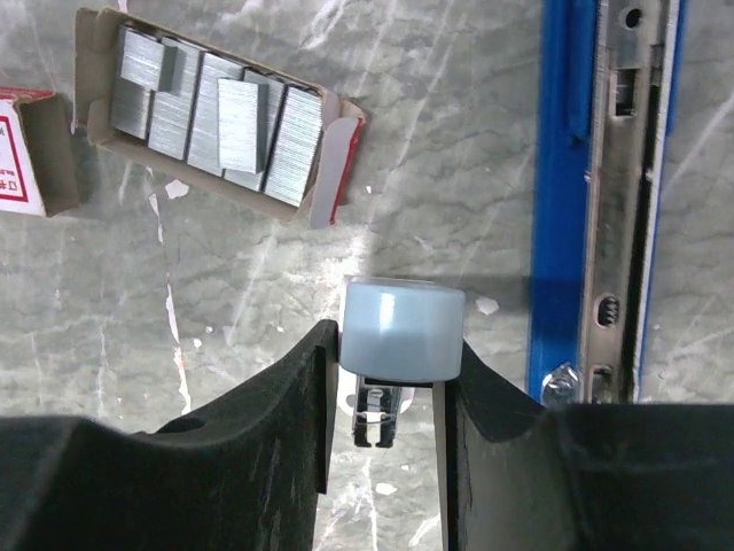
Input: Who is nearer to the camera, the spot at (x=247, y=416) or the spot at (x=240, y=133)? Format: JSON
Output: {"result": "spot at (x=247, y=416)"}
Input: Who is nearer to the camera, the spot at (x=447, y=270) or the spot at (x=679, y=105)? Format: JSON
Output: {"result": "spot at (x=679, y=105)"}
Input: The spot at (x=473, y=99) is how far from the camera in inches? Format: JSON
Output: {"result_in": 5.6}
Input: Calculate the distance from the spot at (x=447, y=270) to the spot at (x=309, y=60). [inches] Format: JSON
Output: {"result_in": 3.1}
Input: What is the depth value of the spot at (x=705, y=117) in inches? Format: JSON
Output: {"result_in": 5.1}
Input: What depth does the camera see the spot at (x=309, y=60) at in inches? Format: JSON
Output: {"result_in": 5.8}
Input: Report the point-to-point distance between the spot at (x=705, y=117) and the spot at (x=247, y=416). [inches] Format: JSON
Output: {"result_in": 5.5}
